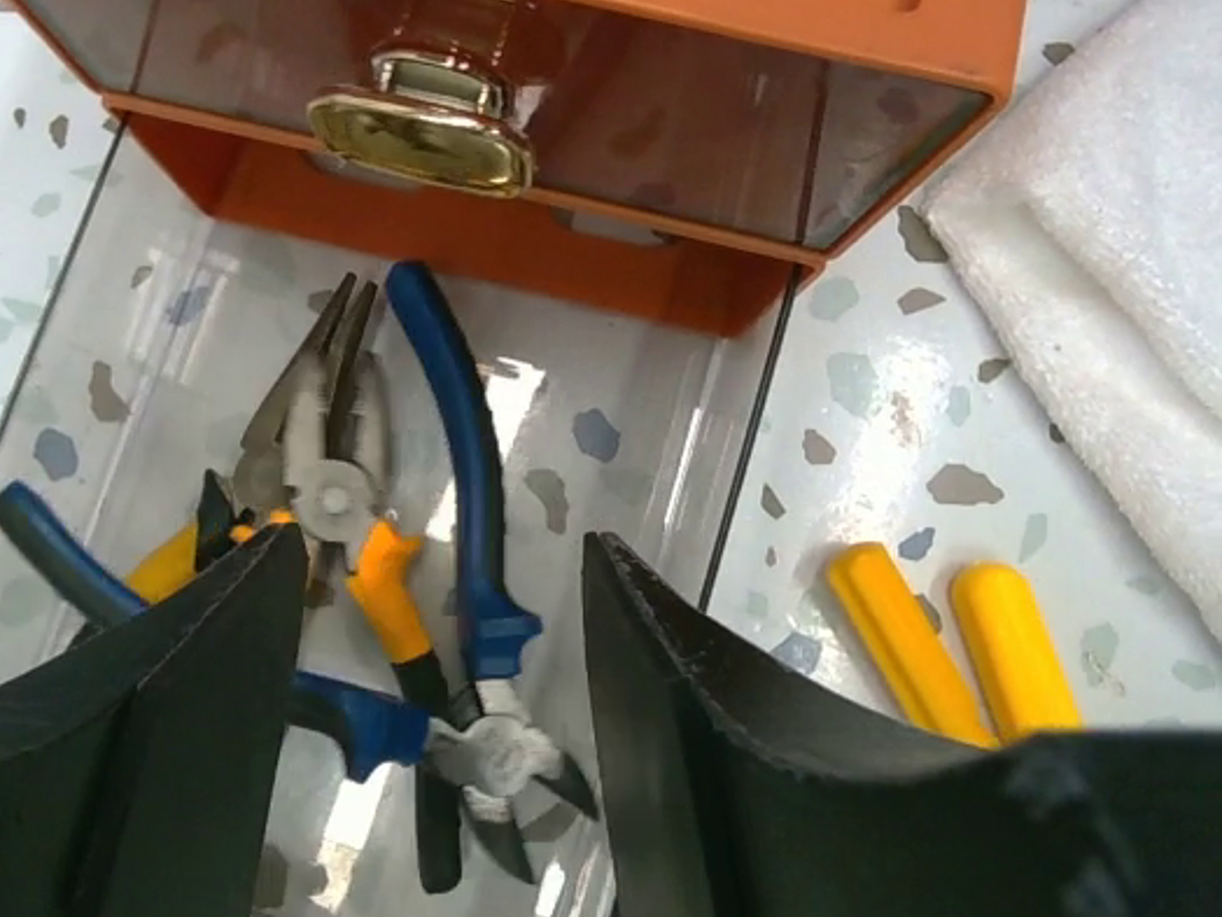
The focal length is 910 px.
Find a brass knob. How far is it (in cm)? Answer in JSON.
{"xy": [432, 124], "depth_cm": 14.9}
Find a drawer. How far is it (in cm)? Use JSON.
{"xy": [623, 416], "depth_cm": 26.2}
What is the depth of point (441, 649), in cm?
25.1
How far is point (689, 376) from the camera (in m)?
0.26
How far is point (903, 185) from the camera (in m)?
0.15
